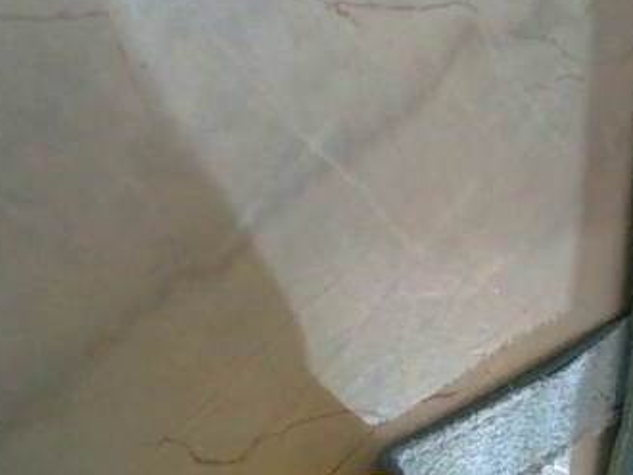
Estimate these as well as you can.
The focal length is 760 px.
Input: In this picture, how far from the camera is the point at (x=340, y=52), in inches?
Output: The point at (x=340, y=52) sits about 2.7 in away.
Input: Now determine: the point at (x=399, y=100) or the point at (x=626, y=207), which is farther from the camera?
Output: It's the point at (x=626, y=207).
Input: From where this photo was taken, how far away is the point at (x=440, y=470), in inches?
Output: Approximately 3.9 in.
